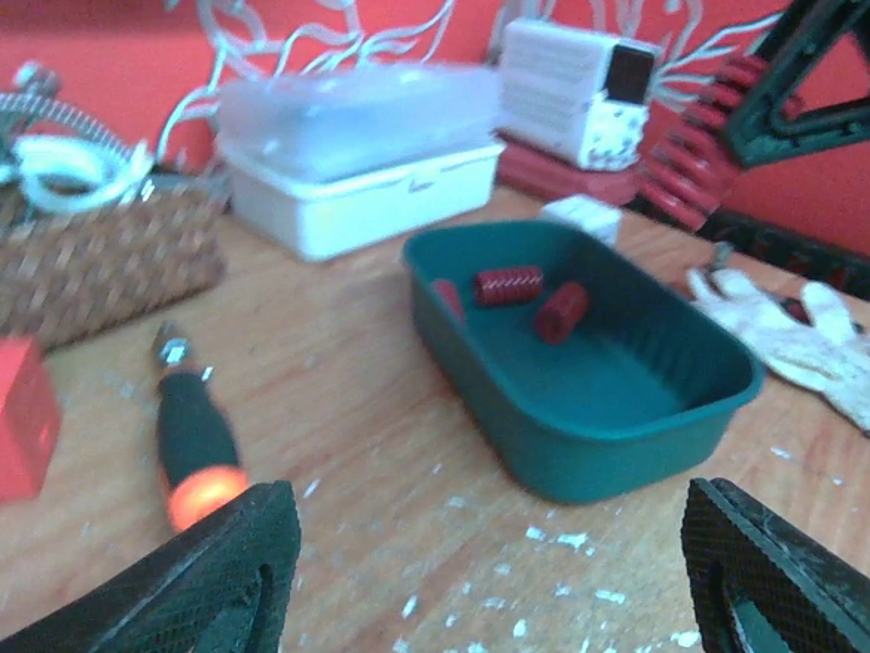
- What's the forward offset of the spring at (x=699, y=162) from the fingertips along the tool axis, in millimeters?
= 109
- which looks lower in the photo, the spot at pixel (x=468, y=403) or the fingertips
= the fingertips
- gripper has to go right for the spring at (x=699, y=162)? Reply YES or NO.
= YES
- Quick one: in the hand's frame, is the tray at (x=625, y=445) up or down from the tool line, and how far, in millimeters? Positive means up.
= -111
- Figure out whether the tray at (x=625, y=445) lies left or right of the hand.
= right
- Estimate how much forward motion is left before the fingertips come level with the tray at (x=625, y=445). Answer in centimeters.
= 15.2
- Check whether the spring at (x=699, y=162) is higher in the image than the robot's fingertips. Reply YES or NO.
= YES
